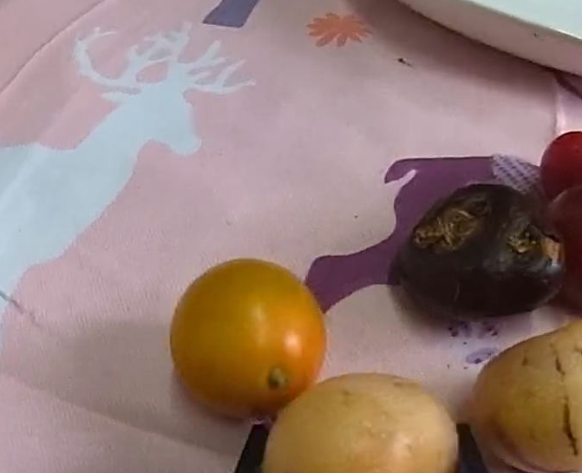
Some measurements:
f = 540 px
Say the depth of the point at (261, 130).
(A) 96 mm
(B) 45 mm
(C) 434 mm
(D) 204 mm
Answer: D
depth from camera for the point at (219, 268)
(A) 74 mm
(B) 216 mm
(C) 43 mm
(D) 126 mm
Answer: D
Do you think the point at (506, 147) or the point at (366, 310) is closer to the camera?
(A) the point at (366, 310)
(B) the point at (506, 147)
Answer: A
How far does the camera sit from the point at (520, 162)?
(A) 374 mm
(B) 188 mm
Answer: B
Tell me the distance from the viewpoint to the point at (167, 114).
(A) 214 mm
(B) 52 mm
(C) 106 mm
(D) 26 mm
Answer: A
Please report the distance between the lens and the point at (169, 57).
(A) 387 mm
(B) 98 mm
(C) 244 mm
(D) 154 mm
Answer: C
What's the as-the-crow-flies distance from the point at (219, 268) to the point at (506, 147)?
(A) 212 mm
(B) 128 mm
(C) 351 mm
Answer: B
